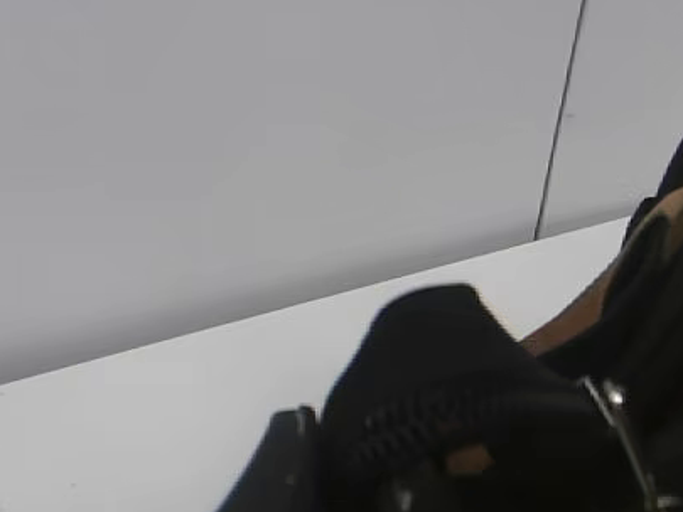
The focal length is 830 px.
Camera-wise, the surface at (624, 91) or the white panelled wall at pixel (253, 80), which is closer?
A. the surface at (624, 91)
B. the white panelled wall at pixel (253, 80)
B.

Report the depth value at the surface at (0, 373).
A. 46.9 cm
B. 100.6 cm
A.

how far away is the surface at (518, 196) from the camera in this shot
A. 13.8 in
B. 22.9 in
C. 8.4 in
B.

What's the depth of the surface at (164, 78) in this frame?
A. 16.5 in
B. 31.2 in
A.

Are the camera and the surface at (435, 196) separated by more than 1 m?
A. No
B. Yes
A.

